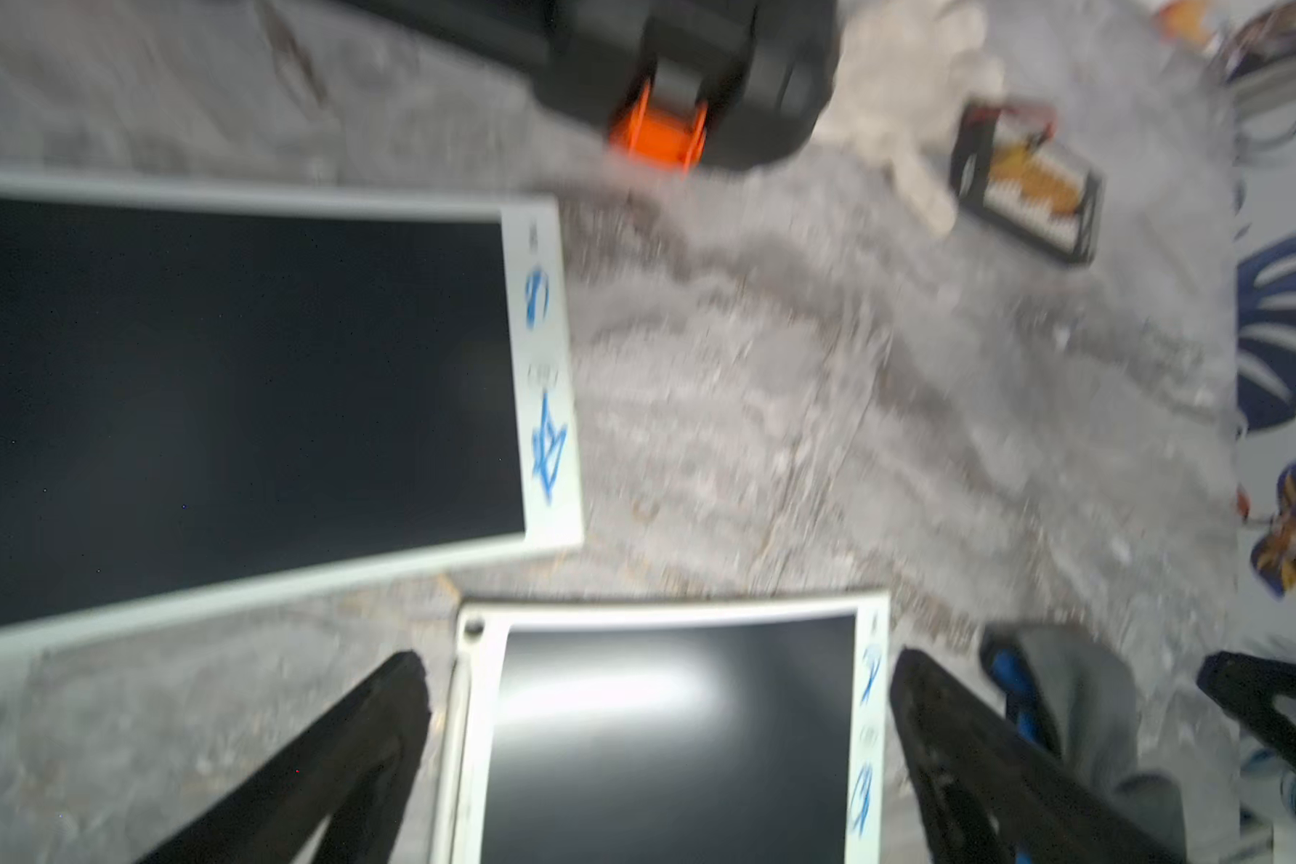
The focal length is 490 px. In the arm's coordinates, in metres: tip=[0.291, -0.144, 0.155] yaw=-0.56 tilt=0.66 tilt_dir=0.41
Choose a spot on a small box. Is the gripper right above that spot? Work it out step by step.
Small box: pixel (1026, 191)
Going straight down, the gripper lands at: (540, 545)
Offset right in the image ≈ 0.364 m
Offset up in the image ≈ 0.223 m
Image right, in the arm's axes = (cos(yaw), sin(yaw)) = (cos(-0.56), sin(-0.56)) = (0.847, -0.531)
Image up, in the arm's axes = (-sin(yaw), cos(yaw)) = (0.531, 0.847)
Move = offset right × image right + offset up × image up = 0.364 × (0.847, -0.531) + 0.223 × (0.531, 0.847) = (0.427, -0.004) m
Target = tip + move = (0.291, -0.144) + (0.427, -0.004) = (0.718, -0.148) m
Distance to move = √(0.427² + (-0.004)²) = 0.427 m
Lined up (within 0.02 m)? 0.427 ≥ 0.02, so no
